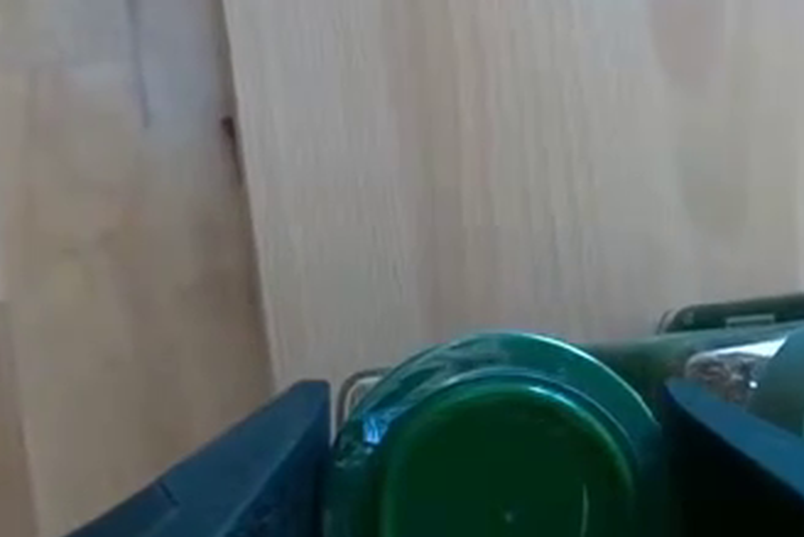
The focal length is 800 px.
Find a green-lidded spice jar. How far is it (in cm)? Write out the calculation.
Position in the image: (503, 521)
Endpoints: (324, 524), (680, 524)
Size in pixels = 680 - 324 = 356 px
Actual size ~ 4.2 cm
Distance from the camera = focal length * actual size / size in pixels = 800 * 4.2 / 356 = 9.4 cm
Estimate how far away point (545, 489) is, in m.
0.090
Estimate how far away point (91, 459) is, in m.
0.223
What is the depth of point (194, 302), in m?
0.236
